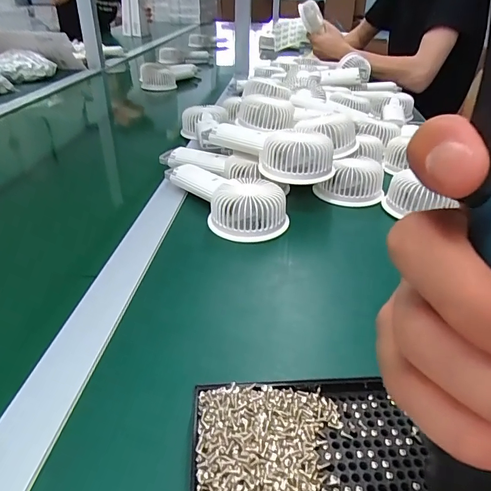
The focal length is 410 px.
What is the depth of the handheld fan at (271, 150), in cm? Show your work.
Edges: (207, 140), (334, 152)
Real size: about 16.0 cm
Size in pixels = sqrt((334 - 207)^2 + (152 - 140)^2) = 128 px
Depth = focal length * real size / size in pixels = 410 * 16.0 / 128 = 51.2 cm
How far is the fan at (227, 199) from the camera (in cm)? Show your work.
Edges: (166, 177), (286, 202)
Real size: about 14.6 cm
Size in pixels = sqrt((286 - 166)^2 + (202 - 177)^2) = 123 px
Depth = focal length * real size / size in pixels = 410 * 14.6 / 123 = 48.7 cm
